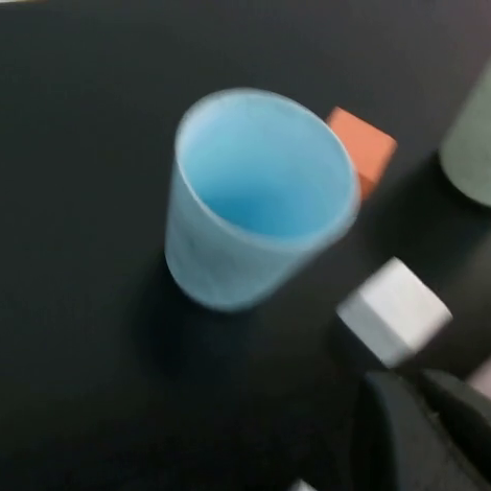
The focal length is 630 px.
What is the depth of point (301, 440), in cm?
30.0
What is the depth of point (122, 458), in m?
0.28
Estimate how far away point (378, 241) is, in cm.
37.5
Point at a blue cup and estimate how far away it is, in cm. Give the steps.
Location: (264, 190)
Opposite edges: (165, 252), (325, 124)
Apparent size = √((325 − 165)² + (252 − 124)²) = 205 px
True size ≈ 10.1 cm
Distance = focal length × true size ÷ apparent size = 630 × 10.1 ÷ 205 = 31.0 cm
